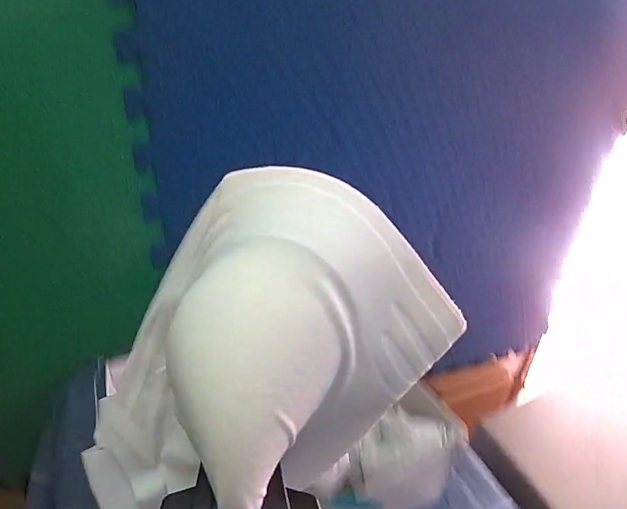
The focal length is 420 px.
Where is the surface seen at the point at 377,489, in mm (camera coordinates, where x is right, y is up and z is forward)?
(58, -183, 289)

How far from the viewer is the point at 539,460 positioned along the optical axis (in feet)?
1.440

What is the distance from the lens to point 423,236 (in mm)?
696

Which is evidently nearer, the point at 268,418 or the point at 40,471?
the point at 268,418

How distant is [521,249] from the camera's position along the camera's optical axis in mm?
812

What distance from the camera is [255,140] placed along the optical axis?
0.519 meters

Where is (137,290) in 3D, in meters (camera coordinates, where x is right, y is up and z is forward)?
(-0.246, -0.045, 0.543)

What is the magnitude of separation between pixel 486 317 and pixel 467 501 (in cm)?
56.9

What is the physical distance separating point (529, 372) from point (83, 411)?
1207 mm

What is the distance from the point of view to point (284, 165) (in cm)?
54.9

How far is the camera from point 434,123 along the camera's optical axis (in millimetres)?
605

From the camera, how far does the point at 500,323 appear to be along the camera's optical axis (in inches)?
35.39

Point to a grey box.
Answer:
(603, 488)

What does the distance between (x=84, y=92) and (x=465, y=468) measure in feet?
2.003

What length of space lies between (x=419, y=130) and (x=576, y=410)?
486mm

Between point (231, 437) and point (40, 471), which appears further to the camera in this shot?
point (40, 471)

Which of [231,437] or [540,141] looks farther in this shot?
[540,141]

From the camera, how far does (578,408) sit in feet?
1.721
